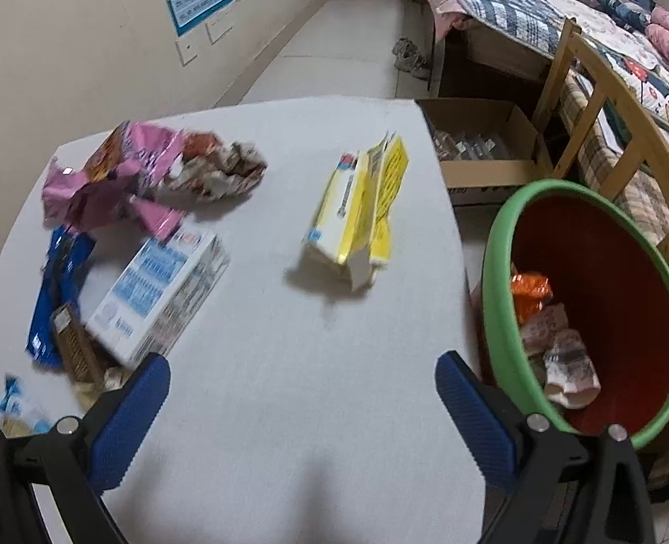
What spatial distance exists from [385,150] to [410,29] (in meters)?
1.840

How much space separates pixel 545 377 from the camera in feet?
1.036

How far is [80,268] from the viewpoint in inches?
9.90

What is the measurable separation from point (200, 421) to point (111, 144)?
24.2 cm

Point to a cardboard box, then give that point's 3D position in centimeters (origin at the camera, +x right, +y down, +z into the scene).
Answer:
(482, 152), at (38.5, -30.0, 74.1)

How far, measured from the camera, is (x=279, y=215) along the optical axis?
0.271 m

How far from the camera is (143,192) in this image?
0.697ft

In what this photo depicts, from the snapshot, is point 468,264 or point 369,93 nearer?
point 468,264

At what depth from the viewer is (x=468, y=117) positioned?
71.1 centimetres

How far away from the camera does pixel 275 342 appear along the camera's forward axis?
219 mm

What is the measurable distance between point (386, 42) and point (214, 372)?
1737mm

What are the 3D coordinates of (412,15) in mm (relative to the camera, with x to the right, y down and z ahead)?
(562, -1668, 1624)

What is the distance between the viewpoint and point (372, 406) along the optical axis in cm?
19.8

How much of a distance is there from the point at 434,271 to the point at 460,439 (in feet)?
0.408

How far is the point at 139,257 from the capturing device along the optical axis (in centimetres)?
21.0

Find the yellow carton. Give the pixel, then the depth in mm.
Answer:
(359, 216), 234 mm

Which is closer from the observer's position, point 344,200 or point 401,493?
point 401,493

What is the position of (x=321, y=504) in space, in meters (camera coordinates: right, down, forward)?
(-0.004, 0.145, 0.167)

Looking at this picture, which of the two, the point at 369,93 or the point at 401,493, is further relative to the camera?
the point at 369,93

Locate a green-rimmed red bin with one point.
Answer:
[588, 312]
